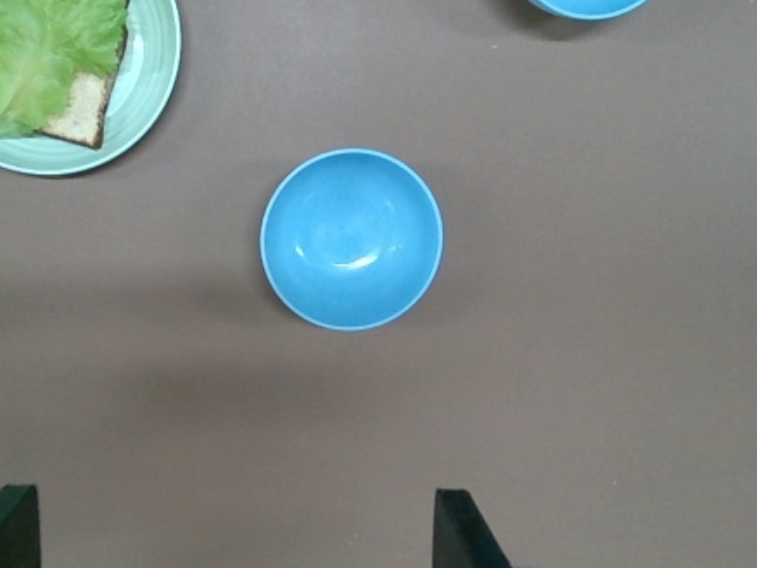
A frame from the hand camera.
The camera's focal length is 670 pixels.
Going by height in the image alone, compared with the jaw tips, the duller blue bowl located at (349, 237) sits higher.
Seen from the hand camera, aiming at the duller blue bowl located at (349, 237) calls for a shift up.
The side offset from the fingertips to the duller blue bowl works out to 6.3 centimeters right.
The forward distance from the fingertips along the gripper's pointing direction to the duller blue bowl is 37.3 centimeters.
